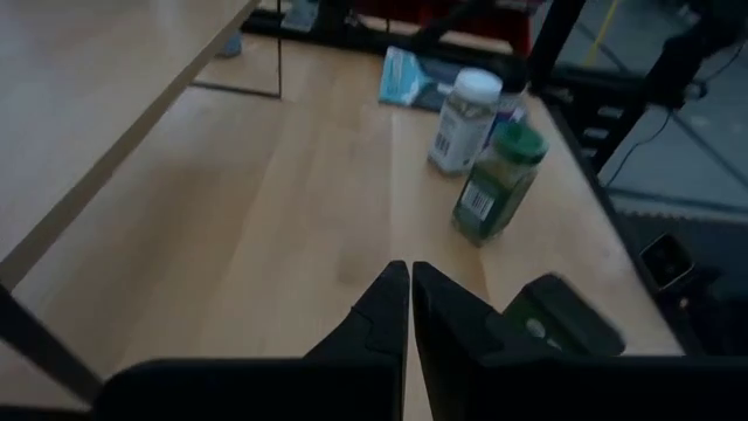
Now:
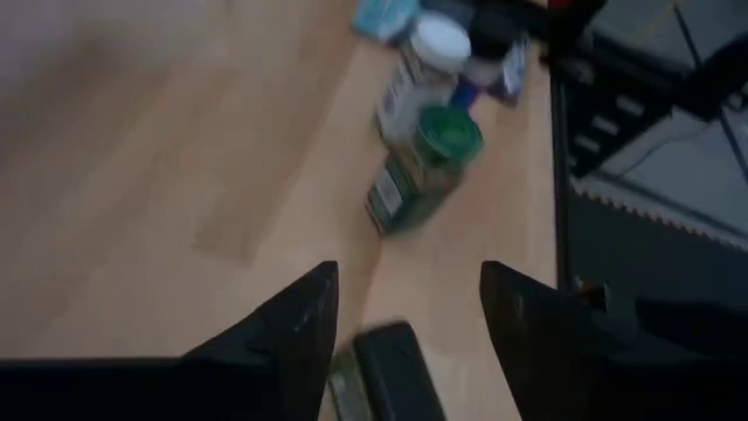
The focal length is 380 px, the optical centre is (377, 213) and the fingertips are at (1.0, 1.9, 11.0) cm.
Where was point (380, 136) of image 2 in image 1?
[440, 173]
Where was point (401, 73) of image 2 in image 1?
[450, 116]
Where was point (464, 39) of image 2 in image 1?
[497, 78]
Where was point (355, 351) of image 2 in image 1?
[529, 299]
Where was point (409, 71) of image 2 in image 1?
[458, 113]
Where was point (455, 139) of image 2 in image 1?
[529, 140]
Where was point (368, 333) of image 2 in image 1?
[532, 283]
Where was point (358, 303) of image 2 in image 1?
[485, 295]
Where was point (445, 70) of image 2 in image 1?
[487, 104]
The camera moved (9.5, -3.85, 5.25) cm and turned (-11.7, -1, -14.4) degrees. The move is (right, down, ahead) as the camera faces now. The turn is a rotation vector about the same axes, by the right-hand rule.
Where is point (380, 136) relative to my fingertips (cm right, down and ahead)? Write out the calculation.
Match in image 1: (440, 173)
Lens distortion: small
Without the rotation = (440, 173) rotated by (11.7, 1, 14.4) degrees = (468, 111)
Parallax in x = 468 - 380 = 88 px
Pixels from centre = 468 - 377 = 91 px
Depth = (focal length * move right - pixels from centre * move ahead) / parallax = (380 * 9.5 - 91 * 5.25) / 88 = (3610 - 477.75) / 88 = 3132.25 / 88 = 35.6 cm
Right of the camera = (x - centre x) * depth / focal length = (380 - 377) * 35.6 / 380 = 0.3 cm
Down from the camera = (y - centre y) * depth / focal length = (136 - 213) * 35.6 / 380 = -7.2 cm
From the fingertips = (right, down, depth) - fingertips = (0.3, -7.2, 35.6) - (1.0, 1.9, 11.0) = (-0.7, -9.1, 24.6) cm
Between the fingers? no
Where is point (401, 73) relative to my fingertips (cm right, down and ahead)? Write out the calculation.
Match in image 1: (450, 116)
Lens distortion: small
Without the rotation = (450, 116) rotated by (11.7, 1, 14.4) degrees = (496, 52)
Parallax in x = 496 - 401 = 95 px
Pixels from centre = 496 - 377 = 119 px
Depth = (focal length * move right - pixels from centre * move ahead) / parallax = (380 * 9.5 - 119 * 5.25) / 95 = (3610 - 624.75) / 95 = 2985.25 / 95 = 31.4 cm
Right of the camera = (x - centre x) * depth / focal length = (401 - 377) * 31.4 / 380 = 2.0 cm
Down from the camera = (y - centre y) * depth / focal length = (73 - 213) * 31.4 / 380 = -11.6 cm
From the fingertips = (right, down, depth) - fingertips = (2.0, -11.6, 31.4) - (1.0, 1.9, 11.0) = (1.0, -13.5, 20.4) cm
Between the fingers? no
